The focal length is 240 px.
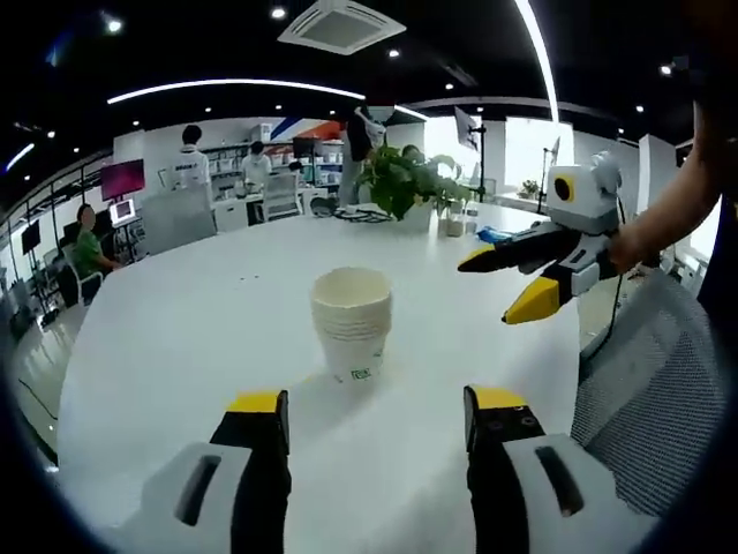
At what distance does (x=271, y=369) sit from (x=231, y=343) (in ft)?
0.30

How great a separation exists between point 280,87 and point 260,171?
2.03m

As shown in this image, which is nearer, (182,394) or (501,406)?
(501,406)

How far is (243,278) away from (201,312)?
144mm

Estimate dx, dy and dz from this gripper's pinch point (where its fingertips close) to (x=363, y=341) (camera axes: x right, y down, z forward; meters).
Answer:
(-0.006, 0.003, 0.069)

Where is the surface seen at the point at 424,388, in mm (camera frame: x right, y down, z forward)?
(54, 121, 238)

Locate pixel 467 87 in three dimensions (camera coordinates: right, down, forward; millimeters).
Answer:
(1862, -3781, 3536)

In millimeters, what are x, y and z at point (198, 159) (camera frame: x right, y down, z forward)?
(-1651, -1088, 1651)

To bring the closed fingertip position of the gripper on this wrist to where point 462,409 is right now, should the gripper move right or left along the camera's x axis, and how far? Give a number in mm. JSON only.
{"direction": "right", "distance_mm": 91}

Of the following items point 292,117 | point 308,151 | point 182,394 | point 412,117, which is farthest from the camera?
point 412,117

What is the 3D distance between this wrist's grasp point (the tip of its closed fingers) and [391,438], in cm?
11.4

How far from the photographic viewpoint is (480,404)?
86mm

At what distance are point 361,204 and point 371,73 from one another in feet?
12.36

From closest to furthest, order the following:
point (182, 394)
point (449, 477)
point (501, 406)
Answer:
point (501, 406) < point (449, 477) < point (182, 394)

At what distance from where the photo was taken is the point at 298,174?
9.186 feet

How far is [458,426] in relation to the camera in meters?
0.19

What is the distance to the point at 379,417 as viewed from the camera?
0.21 m

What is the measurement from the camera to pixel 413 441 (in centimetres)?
17.9

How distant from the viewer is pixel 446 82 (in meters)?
3.51

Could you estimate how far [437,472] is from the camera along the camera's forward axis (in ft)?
0.48

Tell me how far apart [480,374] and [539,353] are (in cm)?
10.4

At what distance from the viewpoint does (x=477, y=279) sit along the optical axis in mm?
481

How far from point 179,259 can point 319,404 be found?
30.10 inches

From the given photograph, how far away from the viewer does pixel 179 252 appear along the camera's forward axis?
701 mm

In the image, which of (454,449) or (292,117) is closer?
(454,449)

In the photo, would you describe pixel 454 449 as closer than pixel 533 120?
Yes

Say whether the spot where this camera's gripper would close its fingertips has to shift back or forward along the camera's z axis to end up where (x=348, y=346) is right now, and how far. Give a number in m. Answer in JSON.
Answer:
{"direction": "forward", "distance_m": 0.070}
